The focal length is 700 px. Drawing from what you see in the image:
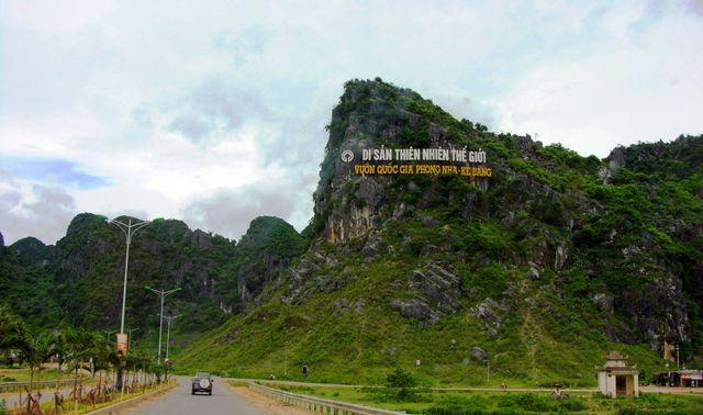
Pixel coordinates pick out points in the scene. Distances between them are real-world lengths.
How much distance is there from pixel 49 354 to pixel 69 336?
346 cm

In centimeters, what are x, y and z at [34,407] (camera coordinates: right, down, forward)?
(-1169, 740, 2594)

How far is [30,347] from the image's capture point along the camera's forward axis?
80.7ft

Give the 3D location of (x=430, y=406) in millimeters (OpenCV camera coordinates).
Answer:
(5090, 12920, 45562)

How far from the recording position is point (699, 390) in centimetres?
7225

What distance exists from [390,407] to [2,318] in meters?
27.6

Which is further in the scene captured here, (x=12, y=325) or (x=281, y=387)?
(x=281, y=387)

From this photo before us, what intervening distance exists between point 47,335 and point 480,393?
150 feet

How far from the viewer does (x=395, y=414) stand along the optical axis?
23.5 meters

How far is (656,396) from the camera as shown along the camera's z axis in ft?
188

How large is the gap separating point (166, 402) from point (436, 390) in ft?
118

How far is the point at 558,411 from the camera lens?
44.6m

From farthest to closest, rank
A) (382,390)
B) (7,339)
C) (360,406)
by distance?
(382,390) > (360,406) > (7,339)

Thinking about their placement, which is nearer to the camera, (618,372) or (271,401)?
(271,401)

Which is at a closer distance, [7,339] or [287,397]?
[7,339]

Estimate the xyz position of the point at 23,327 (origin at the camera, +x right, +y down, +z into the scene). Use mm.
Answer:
(-11098, 4071, 23797)

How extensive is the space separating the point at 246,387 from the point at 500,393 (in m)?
28.0

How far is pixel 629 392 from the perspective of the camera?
62.1 m

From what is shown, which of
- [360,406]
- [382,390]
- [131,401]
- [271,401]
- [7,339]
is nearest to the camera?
[7,339]

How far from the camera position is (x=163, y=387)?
68.2 m

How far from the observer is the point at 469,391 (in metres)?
72.2

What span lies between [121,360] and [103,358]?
4.20 m

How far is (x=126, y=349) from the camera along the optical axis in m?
44.1
